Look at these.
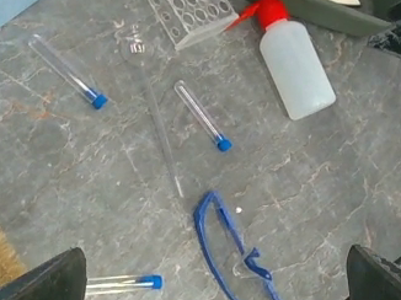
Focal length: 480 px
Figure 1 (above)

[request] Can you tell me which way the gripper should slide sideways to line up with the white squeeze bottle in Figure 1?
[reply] right
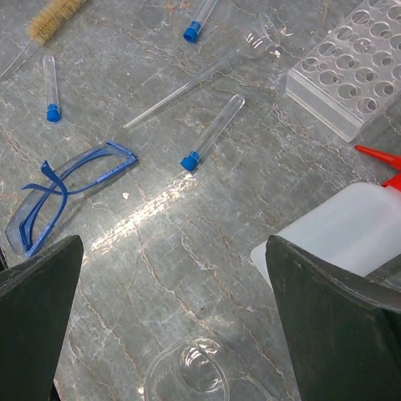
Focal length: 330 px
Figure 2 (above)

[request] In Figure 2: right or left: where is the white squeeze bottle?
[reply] right
